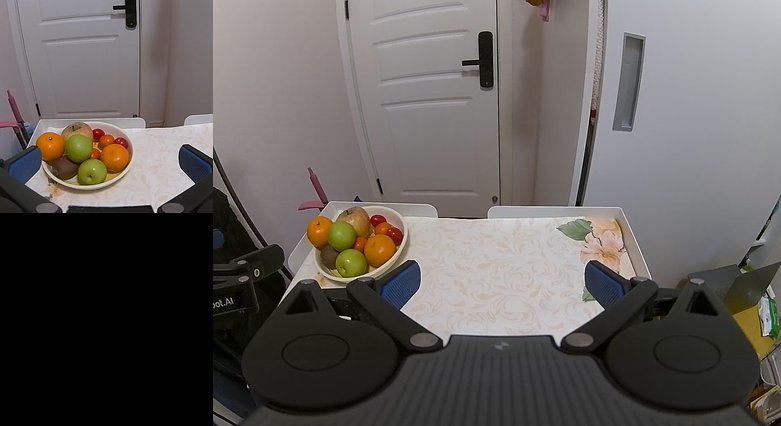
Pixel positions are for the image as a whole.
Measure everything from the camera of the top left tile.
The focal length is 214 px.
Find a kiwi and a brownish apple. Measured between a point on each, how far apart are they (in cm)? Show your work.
Kiwi: at (65, 167), depth ≈ 39.2 cm
Brownish apple: at (77, 131), depth ≈ 44.1 cm
Gap across the image ≈ 6.7 cm
Depth gap = 44.1 - 39.2 = 4.9 cm
Distance = √(gap across the image² + depth gap²) = √(6.7² + 4.9²) = 8.3 cm
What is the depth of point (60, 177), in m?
0.391
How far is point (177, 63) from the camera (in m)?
1.145
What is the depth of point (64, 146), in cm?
41.7
